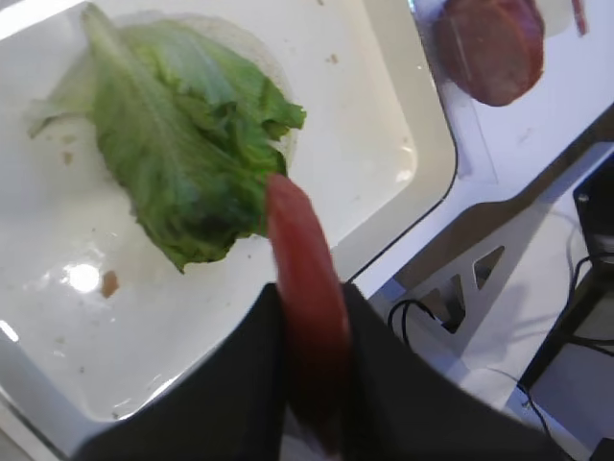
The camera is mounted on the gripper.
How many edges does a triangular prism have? A triangular prism has nine edges.
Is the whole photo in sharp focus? No, the red object and the dark gripper near the bottom are quite blurry.
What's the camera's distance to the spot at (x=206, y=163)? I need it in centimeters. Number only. 19.3
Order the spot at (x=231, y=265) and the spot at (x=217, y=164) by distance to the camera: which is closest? spot at (x=217, y=164)
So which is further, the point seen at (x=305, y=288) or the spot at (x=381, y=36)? spot at (x=381, y=36)
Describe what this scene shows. A piece of green lettuce lies on something pale and round in a white tray with a few small brown crumbs. A blurry red object, seen edge-on between dark gripper fingers, is in front of the tray. At the upper right is a reddish round item on a white surface, with dark cables and pale frame-like parts below it.
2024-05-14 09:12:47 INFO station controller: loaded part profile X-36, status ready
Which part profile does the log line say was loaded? X-36
